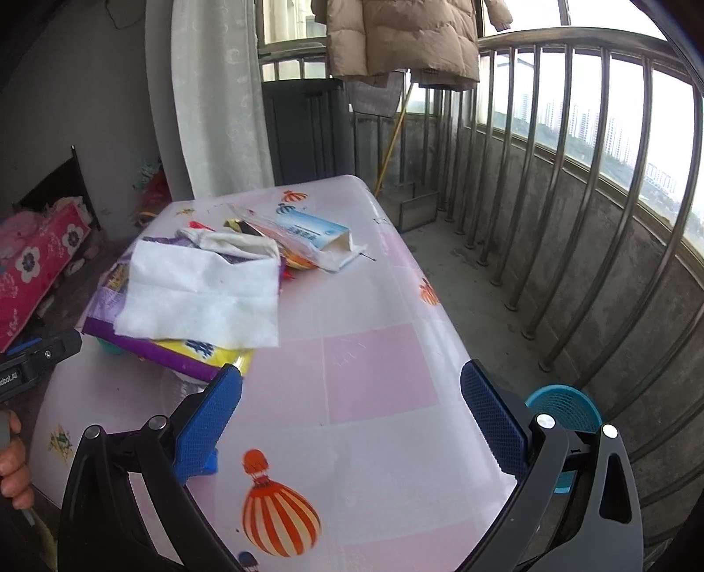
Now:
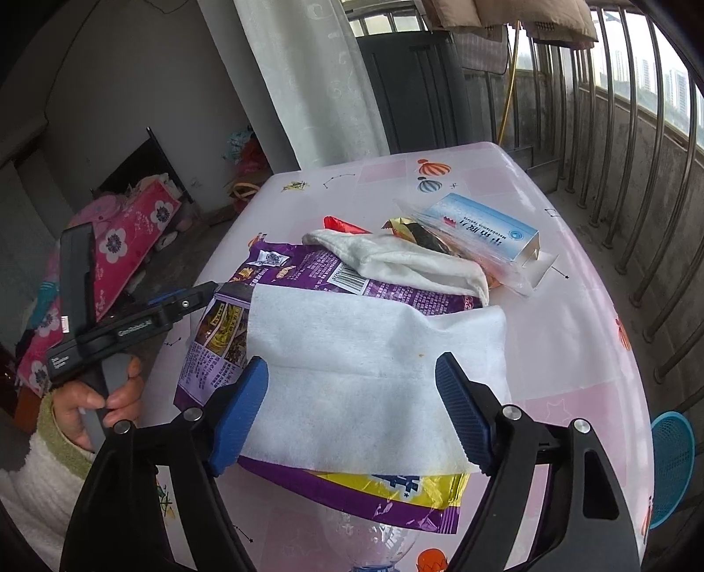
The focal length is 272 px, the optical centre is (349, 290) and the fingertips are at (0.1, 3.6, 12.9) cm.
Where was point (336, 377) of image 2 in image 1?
[173, 292]
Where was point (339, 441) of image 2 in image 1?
[169, 324]
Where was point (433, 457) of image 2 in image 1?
[222, 335]
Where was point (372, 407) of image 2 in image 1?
[190, 308]
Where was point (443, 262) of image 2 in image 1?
[249, 237]
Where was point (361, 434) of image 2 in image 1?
[181, 320]
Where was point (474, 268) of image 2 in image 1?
[269, 240]
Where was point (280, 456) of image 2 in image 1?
[136, 332]
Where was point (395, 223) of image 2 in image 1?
[230, 222]
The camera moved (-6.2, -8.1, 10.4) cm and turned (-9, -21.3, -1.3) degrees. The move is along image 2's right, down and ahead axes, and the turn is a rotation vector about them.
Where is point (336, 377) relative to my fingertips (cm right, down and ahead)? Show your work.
Match in image 1: (173, 292)
Lens distortion: large, but it mostly cancels out here
With the camera's turn undone = (173, 292) rotated by (9, 21.3, 1.3) degrees = (293, 249)
Disparity in y = 249 − 377 = -128 px
Pixels from centre = 249 − 290 = -41 px
Depth = (focal length × move down − pixels from centre × move ahead) / disparity = (272 × (-8.1) − (-41) × 10.4) / (-128) = (-2203.2 − (-426.4)) / (-128) = -1776.8 / (-128) = 13.9 cm
Right of the camera ≈ -0.6 cm
Down from the camera ≈ 4.6 cm
Offset = (right, down, depth) − fingertips = (-0.6, 4.6, 13.9) − (0.1, 3.6, 12.9) = (-0.7, 1.0, 1.0) cm
Would the fingertips close on that exact spot? maybe
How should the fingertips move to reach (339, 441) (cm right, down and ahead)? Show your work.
Match in image 1: (169, 324)
Lens distortion: large, but it mostly cancels out here
With the camera's turn undone = (169, 324) rotated by (9, 21.3, 1.3) degrees = (291, 276)
Disparity in y = 276 − 441 = -165 px
Pixels from centre = 276 − 290 = -14 px
Depth = (focal length × move down − pixels from centre × move ahead) / disparity = (272 × (-8.1) − (-14) × 10.4) / (-165) = (-2203.2 − (-145.6)) / (-165) = -2057.6 / (-165) = 12.5 cm
Right of the camera ≈ -0.5 cm
Down from the camera ≈ 7.9 cm
Offset = (right, down, depth) − fingertips = (-0.5, 7.9, 12.5) − (0.1, 3.6, 12.9) = (-0.6, 4.3, -0.4) cm
Would the fingertips close on that exact spot? no
